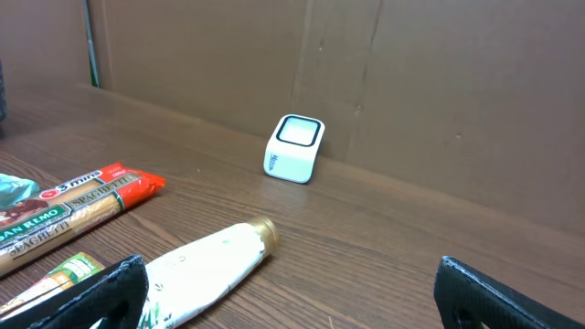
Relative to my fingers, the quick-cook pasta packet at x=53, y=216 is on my left.
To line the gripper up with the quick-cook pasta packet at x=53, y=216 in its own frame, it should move 262mm to the left and 117mm down.
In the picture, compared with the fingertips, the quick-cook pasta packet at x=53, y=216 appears higher.
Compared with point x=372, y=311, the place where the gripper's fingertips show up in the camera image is higher.
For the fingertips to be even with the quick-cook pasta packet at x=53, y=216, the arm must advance 197mm.
